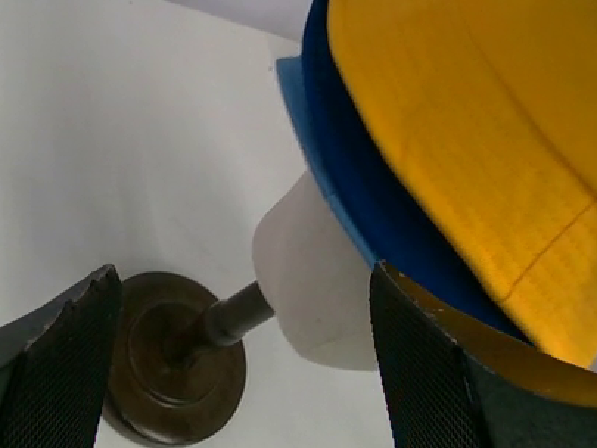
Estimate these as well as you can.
Q1. Calculate the distance from point (24, 407) to the yellow-orange hat at (496, 96). Measure in mm.
A1. 178 millimetres

Q2. How far does the camera sit from the yellow-orange hat at (496, 96)? Measure in mm.
A2. 204 millimetres

Q3. Depth order question: does point (288, 155) come after point (297, 266) going away from the camera? Answer yes or no.
A3. Yes

Q4. Please tell me whether point (426, 347) or point (215, 81) is farther from the camera.
A4. Point (215, 81)

Q5. Report the depth value at point (182, 317). Measure in mm.
A5. 510 millimetres

Q6. Give the range difference of point (428, 230) relative to point (24, 407). Measure in mm.
A6. 125 millimetres

Q7. Distance, point (297, 266) to point (215, 81)? Measure in mm.
A7. 505 millimetres

